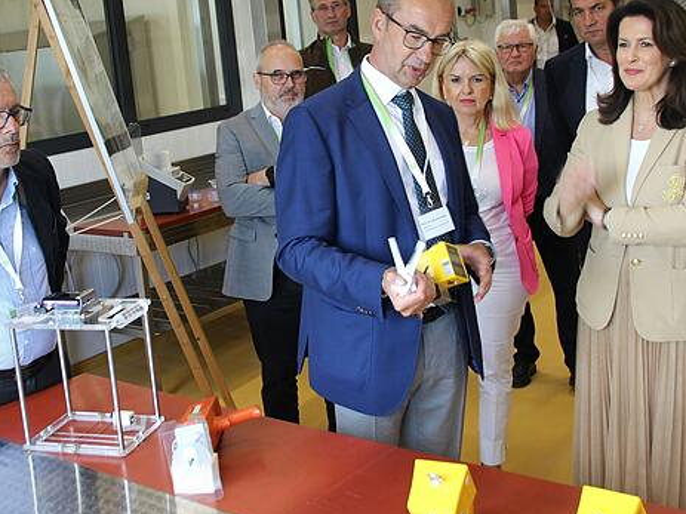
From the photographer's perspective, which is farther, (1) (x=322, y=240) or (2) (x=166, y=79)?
(2) (x=166, y=79)

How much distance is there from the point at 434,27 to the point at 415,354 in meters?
0.72

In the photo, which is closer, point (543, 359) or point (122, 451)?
point (122, 451)

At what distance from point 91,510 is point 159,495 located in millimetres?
123

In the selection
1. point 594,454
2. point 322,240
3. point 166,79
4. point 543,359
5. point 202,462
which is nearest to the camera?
point 202,462

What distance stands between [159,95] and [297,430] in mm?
4130

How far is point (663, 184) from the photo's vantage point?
2.52 m

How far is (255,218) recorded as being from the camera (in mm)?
3464

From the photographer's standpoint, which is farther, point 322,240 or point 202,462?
point 322,240

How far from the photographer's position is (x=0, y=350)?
2322 mm

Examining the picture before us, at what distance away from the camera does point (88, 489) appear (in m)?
1.80

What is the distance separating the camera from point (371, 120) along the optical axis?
6.98 ft

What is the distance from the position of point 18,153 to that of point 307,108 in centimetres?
78

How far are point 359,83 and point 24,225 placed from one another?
963mm

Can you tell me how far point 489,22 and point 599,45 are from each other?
4.91m

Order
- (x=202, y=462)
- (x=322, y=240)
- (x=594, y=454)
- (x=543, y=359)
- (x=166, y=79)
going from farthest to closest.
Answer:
(x=166, y=79) > (x=543, y=359) > (x=594, y=454) > (x=322, y=240) > (x=202, y=462)

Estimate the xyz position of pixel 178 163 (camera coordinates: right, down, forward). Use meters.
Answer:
(-0.99, -0.56, 5.68)

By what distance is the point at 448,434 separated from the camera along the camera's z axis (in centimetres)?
234

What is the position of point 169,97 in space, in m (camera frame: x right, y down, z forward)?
(-1.07, -0.99, 5.83)

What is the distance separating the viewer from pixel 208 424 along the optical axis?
1832 mm

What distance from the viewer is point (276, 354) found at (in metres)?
3.55

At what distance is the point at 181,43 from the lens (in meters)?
6.00

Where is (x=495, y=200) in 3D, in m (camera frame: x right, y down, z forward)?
(0.54, -0.20, 3.37)
